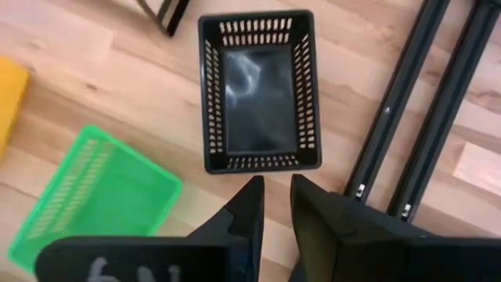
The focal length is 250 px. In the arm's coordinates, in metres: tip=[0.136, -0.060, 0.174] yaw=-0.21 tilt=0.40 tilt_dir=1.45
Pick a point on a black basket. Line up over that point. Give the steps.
Black basket: at (258, 61)
Where the gripper would land: (270, 167)
Error right in the image ≈ -0.014 m
Error up in the image ≈ 0.124 m
Image right, in the arm's axes = (cos(yaw), sin(yaw)) = (cos(-0.21), sin(-0.21)) = (0.978, -0.208)
Image up, in the arm's axes = (-sin(yaw), cos(yaw)) = (0.208, 0.978)
Move = error right × image right + error up × image up = -0.014 × (0.978, -0.208) + 0.124 × (0.208, 0.978) = (0.012, 0.124) m
Goal = tip + move = (0.136, -0.060) + (0.012, 0.124) = (0.148, 0.064) m
Length of the move = √(0.012² + 0.124²) = 0.125 m
Lined up already (within 0.02 m)? 0.125 ≥ 0.02, so no
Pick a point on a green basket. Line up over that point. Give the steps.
Green basket: at (110, 196)
Where the gripper would land: (270, 167)
Error right in the image ≈ -0.190 m
Error up in the image ≈ -0.038 m
Image right, in the arm's axes = (cos(yaw), sin(yaw)) = (cos(-0.21), sin(-0.21)) = (0.978, -0.208)
Image up, in the arm's axes = (-sin(yaw), cos(yaw)) = (0.208, 0.978)
Move = error right × image right + error up × image up = -0.190 × (0.978, -0.208) + (-0.038) × (0.208, 0.978) = (-0.194, 0.002) m
Goal = tip + move = (0.136, -0.060) + (-0.194, 0.002) = (-0.058, -0.058) m
Length of the move = √((-0.194)² + 0.002²) = 0.194 m
Lined up already (within 0.02 m)? 0.194 ≥ 0.02, so no
